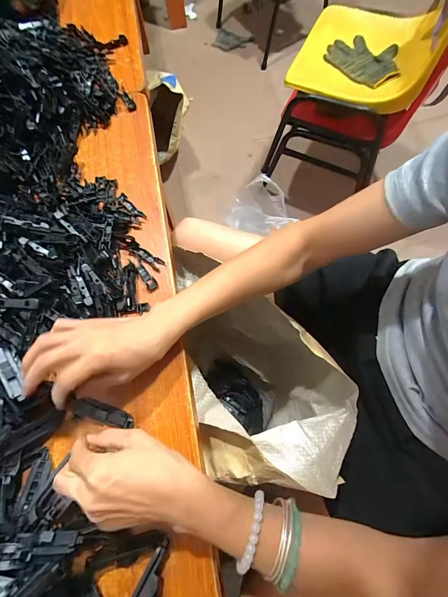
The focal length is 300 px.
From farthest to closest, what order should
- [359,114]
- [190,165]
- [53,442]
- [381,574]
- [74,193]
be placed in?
[190,165] > [359,114] > [74,193] > [53,442] > [381,574]

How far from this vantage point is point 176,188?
1.15 meters

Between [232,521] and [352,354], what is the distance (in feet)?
0.95

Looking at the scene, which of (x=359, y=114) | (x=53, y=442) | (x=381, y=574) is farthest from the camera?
(x=359, y=114)

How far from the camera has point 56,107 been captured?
426 millimetres

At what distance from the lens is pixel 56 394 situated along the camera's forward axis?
10.63 inches

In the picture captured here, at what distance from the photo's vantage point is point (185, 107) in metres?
1.33

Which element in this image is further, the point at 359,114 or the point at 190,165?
the point at 190,165

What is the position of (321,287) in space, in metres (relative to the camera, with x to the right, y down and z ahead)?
(0.149, -0.017, 0.458)

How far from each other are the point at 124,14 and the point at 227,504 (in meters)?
0.79

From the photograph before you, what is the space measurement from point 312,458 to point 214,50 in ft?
5.89

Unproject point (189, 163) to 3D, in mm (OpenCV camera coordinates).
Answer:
(-147, -574, 1272)

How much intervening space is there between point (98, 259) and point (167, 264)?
8.4cm

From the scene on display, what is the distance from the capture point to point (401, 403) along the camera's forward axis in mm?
364

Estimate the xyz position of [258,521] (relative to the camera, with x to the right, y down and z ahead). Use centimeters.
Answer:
(2.8, 17.9, 24.0)

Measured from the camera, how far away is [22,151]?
0.42 meters

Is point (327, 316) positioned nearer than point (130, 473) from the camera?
No

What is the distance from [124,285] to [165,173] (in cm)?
87.8

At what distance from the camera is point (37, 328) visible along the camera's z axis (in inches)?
13.45

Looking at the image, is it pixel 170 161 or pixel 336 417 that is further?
pixel 170 161

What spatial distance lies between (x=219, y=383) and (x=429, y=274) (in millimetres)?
518

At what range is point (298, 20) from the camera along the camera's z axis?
1.56 metres

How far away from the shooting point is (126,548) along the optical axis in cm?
28.8
